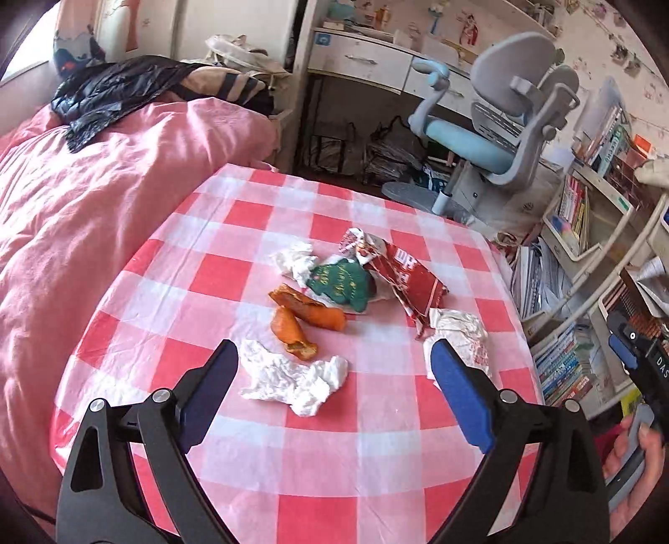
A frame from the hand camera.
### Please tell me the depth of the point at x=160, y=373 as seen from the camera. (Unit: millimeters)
166 millimeters

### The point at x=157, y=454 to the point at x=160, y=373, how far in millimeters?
161 millimeters

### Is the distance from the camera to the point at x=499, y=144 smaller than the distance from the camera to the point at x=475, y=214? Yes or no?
yes

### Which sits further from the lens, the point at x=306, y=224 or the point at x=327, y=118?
the point at x=327, y=118

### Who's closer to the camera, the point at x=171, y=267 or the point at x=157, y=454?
the point at x=157, y=454

